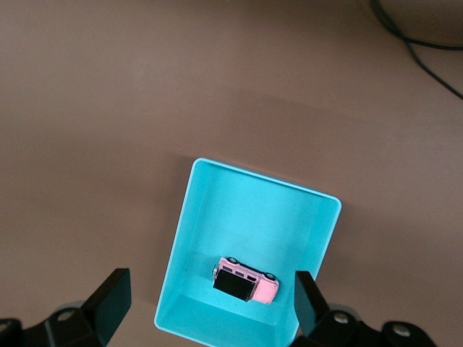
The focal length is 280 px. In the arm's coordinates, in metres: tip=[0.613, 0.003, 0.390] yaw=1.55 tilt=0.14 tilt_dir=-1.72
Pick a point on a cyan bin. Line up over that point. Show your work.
Cyan bin: at (249, 199)
Going straight down, the gripper lands at: (253, 186)
Offset right in the image ≈ -0.008 m
Offset up in the image ≈ -0.023 m
Image right, in the arm's axes = (cos(yaw), sin(yaw)) = (cos(1.55), sin(1.55)) = (0.021, 1.000)
Image up, in the arm's axes = (-sin(yaw), cos(yaw)) = (-1.000, 0.021)
Move = offset right × image right + offset up × image up = -0.008 × (0.021, 1.000) + (-0.023) × (-1.000, 0.021) = (0.023, -0.008) m
Goal = tip + move = (0.613, 0.003) + (0.023, -0.008) = (0.636, -0.005) m
Length of the move = √(0.023² + (-0.008)²) = 0.024 m
Already lined up (within 0.02 m)? 0.024 ≥ 0.02, so no
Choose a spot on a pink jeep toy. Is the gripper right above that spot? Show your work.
Pink jeep toy: at (246, 281)
Going straight down, the gripper lands at: (253, 186)
Offset right in the image ≈ -0.013 m
Offset up in the image ≈ -0.166 m
Image right, in the arm's axes = (cos(yaw), sin(yaw)) = (cos(1.55), sin(1.55)) = (0.021, 1.000)
Image up, in the arm's axes = (-sin(yaw), cos(yaw)) = (-1.000, 0.021)
Move = offset right × image right + offset up × image up = -0.013 × (0.021, 1.000) + (-0.166) × (-1.000, 0.021) = (0.166, -0.016) m
Goal = tip + move = (0.613, 0.003) + (0.166, -0.016) = (0.779, -0.013) m
Length of the move = √(0.166² + (-0.016)²) = 0.167 m
Lined up (within 0.02 m)? 0.167 ≥ 0.02, so no
